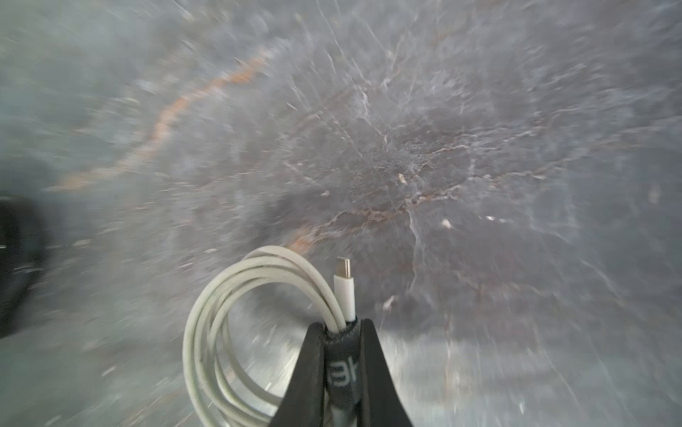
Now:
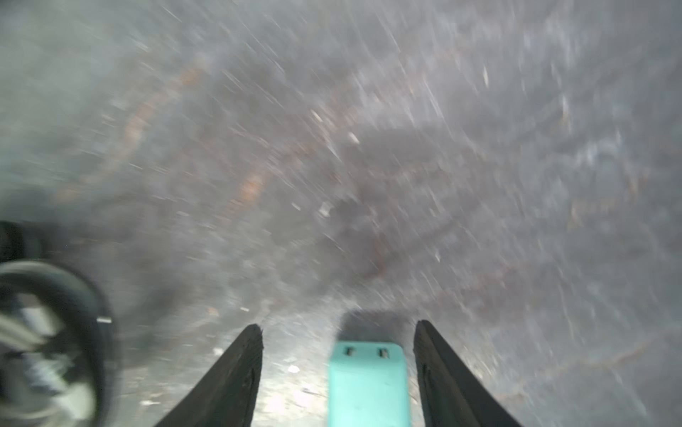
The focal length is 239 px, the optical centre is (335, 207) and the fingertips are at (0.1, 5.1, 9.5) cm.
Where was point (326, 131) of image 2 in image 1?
[410, 201]
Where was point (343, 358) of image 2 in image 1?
out of view
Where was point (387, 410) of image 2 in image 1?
out of view
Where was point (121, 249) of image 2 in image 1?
[129, 268]
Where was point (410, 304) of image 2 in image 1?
out of view
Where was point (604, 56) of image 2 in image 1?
out of view
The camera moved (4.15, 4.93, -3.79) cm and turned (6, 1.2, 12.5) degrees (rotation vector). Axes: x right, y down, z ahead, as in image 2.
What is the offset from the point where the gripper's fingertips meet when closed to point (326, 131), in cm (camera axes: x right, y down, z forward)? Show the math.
In image 1: (410, 201)
Lens distortion: small
Without the rotation = (410, 201) rotated by (-6, -1.2, -12.5) degrees = (404, 210)
Parallax in y = 210 - 131 = 79 px
Pixels from centre = 210 - 207 = 3 px
Depth = (focal length * move down - pixels from centre * move ahead) / parallax = (239 * 4.93 - 3 * (-3.79)) / 79 = (1178.27 - (-11.37)) / 79 = 1189.64 / 79 = 15.1 cm
Right of the camera ~ -0.5 cm
Down from the camera ~ -4.5 cm
Offset = (right, down, depth) - fingertips = (-0.5, -4.5, 15.1) - (0.1, 5.1, 9.5) = (-0.6, -9.6, 5.6) cm
Between the fingers? no
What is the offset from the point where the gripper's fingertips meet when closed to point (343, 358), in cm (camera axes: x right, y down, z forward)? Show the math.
In image 1: out of view, so can't triangulate
Depth by eye ~ 12.4 cm
Right of the camera ~ 0.4 cm
Down from the camera ~ 7.3 cm
Offset = (right, down, depth) - fingertips = (0.4, 7.3, 12.4) - (0.1, 5.1, 9.5) = (0.3, 2.2, 2.9) cm
Between the fingers? no
